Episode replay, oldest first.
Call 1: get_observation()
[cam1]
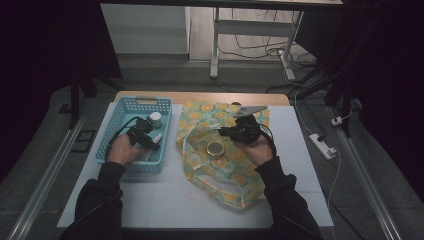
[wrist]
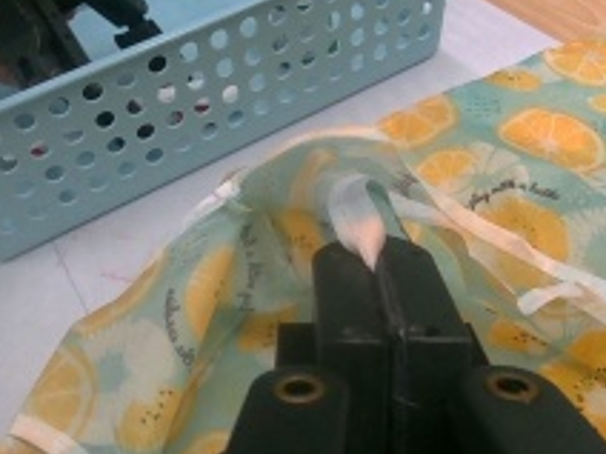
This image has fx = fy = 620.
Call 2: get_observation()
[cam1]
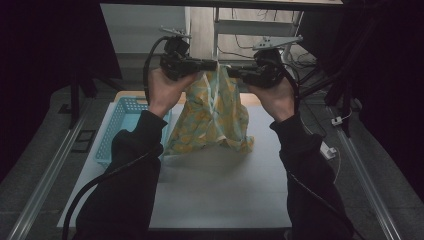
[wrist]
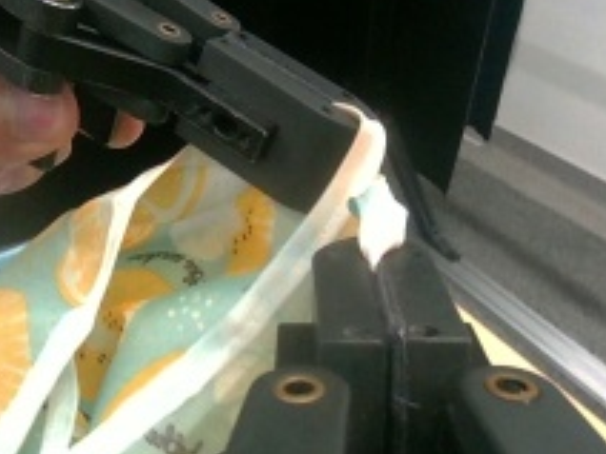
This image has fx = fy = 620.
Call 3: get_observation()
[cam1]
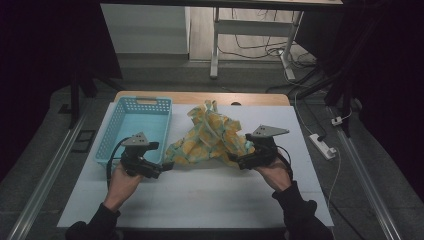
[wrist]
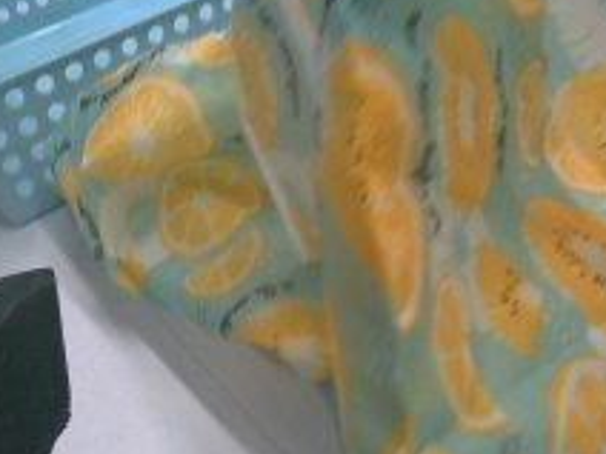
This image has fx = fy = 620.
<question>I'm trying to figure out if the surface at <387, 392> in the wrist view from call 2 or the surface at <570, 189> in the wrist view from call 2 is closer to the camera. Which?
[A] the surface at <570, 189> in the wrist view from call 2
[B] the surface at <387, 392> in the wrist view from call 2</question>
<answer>B</answer>
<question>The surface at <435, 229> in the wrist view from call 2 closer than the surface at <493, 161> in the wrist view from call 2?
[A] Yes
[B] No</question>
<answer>A</answer>
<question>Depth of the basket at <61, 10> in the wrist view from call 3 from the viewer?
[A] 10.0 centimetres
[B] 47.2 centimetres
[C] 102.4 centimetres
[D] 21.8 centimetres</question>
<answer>B</answer>
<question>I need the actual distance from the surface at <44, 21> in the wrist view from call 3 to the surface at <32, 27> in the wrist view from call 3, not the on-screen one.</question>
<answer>1.0 centimetres</answer>
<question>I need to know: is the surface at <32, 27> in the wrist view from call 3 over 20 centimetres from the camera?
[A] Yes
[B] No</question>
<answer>A</answer>
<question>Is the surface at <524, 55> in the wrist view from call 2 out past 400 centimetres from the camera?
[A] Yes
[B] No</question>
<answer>B</answer>
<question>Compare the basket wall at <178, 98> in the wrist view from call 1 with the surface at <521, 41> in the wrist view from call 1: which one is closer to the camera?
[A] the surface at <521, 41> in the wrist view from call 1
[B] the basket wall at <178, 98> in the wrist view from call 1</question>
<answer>B</answer>
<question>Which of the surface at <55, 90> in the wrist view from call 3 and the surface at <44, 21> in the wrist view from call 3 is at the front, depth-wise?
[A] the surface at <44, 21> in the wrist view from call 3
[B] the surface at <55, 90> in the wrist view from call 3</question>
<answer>B</answer>
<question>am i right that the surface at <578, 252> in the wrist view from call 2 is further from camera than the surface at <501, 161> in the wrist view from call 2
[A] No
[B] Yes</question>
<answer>A</answer>
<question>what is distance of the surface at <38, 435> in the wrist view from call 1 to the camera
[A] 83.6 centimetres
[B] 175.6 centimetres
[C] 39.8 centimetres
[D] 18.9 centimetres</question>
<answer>D</answer>
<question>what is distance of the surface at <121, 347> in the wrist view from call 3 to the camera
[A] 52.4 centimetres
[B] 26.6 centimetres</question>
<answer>B</answer>
